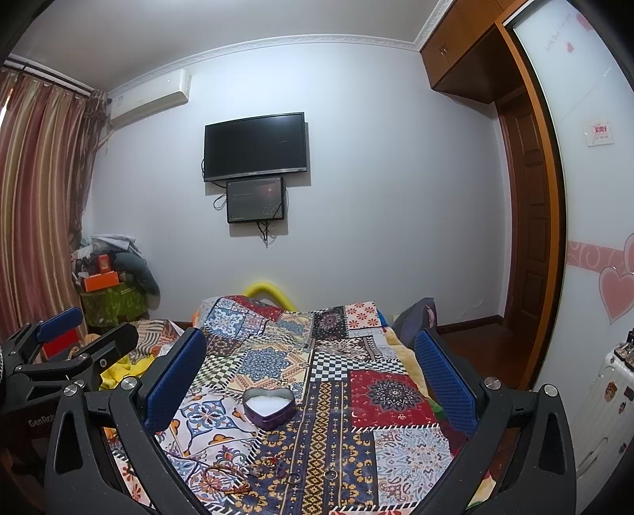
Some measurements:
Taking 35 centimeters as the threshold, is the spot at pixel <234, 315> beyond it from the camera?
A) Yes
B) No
A) Yes
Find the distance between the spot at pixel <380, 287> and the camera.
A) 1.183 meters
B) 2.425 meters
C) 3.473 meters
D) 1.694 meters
D) 1.694 meters
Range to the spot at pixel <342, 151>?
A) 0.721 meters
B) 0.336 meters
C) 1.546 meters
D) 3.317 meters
C) 1.546 meters
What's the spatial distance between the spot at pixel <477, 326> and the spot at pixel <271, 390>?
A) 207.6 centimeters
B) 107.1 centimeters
A) 207.6 centimeters
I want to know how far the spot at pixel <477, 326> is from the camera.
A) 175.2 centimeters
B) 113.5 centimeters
A) 175.2 centimeters
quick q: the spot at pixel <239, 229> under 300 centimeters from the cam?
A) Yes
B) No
A) Yes
